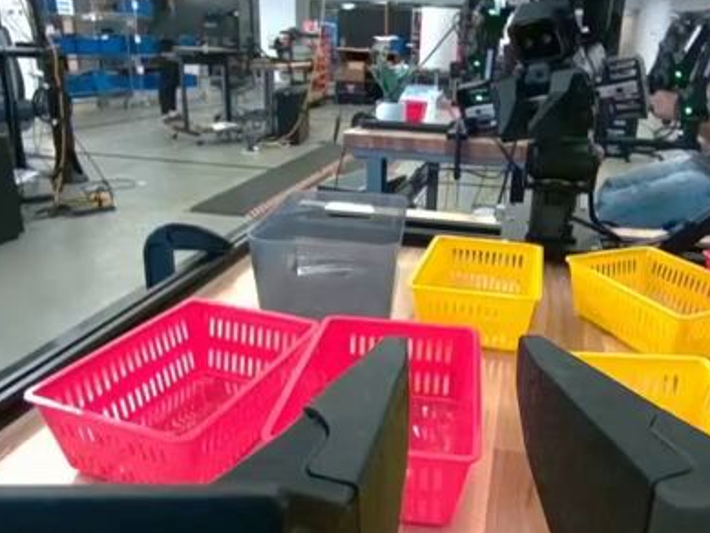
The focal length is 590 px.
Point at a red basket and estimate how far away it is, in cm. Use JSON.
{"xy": [154, 411], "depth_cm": 41.2}
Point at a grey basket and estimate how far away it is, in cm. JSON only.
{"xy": [309, 276], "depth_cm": 55.1}
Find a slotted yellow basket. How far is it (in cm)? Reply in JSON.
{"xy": [678, 382], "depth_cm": 40.8}
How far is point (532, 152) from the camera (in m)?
0.72
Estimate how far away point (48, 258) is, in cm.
322.6
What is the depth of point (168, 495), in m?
0.03
